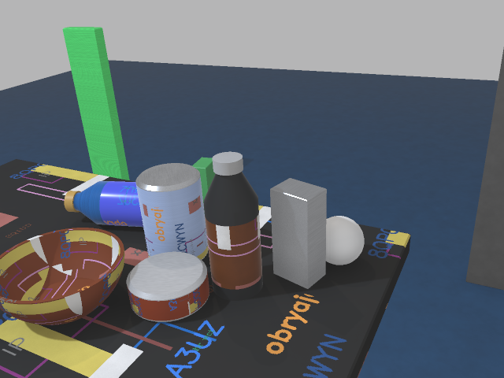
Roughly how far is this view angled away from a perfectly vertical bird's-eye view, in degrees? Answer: 65
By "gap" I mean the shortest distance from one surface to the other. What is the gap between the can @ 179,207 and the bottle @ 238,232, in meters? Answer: 0.04
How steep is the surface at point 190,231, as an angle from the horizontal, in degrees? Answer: 90
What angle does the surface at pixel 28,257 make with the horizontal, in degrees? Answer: 70
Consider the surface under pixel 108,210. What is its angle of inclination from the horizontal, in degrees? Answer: 81
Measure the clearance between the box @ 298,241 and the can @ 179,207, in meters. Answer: 0.09
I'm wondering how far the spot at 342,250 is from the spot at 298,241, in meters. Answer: 0.06
